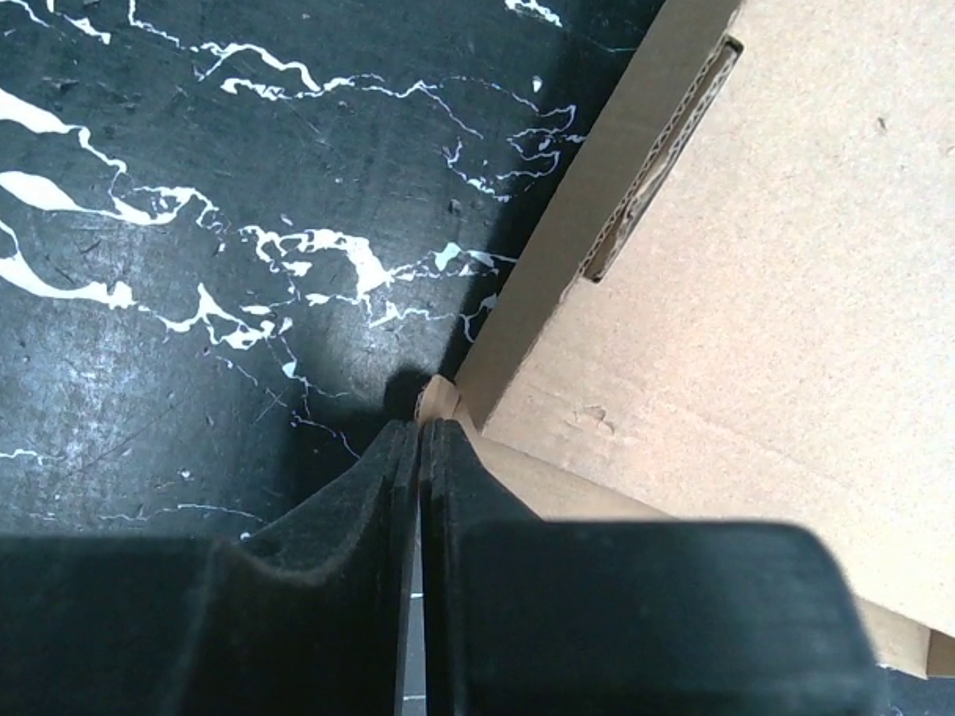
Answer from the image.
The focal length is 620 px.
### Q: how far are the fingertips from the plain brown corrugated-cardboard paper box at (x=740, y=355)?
7.5 centimeters.

